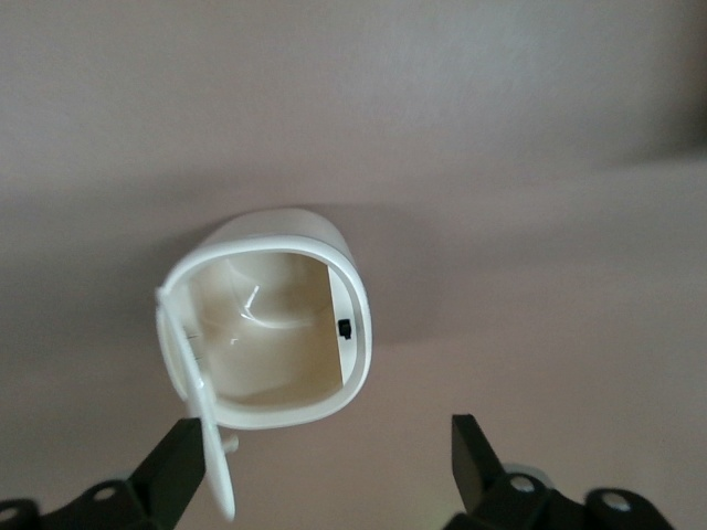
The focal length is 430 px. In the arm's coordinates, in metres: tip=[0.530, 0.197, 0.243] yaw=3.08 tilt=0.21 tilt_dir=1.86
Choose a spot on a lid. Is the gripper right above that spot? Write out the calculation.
Lid: pixel (200, 392)
Where the gripper would land: (329, 293)
Offset right in the picture ≈ -0.084 m
Offset up in the picture ≈ -0.059 m
Picture right, in the arm's axes = (cos(yaw), sin(yaw)) = (cos(3.08), sin(3.08)) = (-0.998, 0.062)
Picture up, in the arm's axes = (-sin(yaw), cos(yaw)) = (-0.062, -0.998)
Move = offset right × picture right + offset up × picture up = -0.084 × (-0.998, 0.062) + (-0.059) × (-0.062, -0.998) = (0.087, 0.054) m
Goal = tip + move = (0.530, 0.197) + (0.087, 0.054) = (0.617, 0.251) m
Length of the move = √(0.087² + 0.054²) = 0.102 m
Lined up (within 0.02 m)? 0.102 ≥ 0.02, so no
